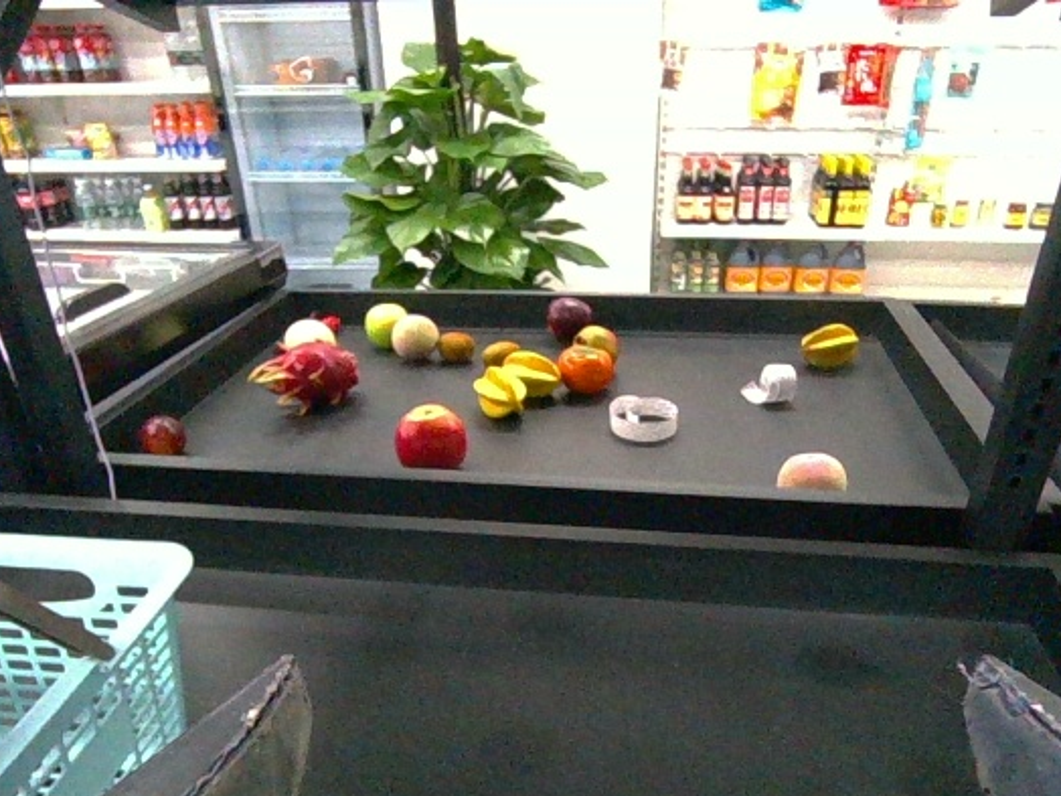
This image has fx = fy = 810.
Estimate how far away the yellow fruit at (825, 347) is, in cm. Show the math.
Real size ≈ 8.9 cm
Opposite edges: (802, 347), (857, 347)
Size in pixels = 857 - 802 = 55 px
Distance = focal length * real size / size in pixels = 810 * 8.9 / 55 = 131.1 cm
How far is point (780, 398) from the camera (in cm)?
119.3
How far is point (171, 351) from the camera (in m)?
1.317
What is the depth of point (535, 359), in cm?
126.0
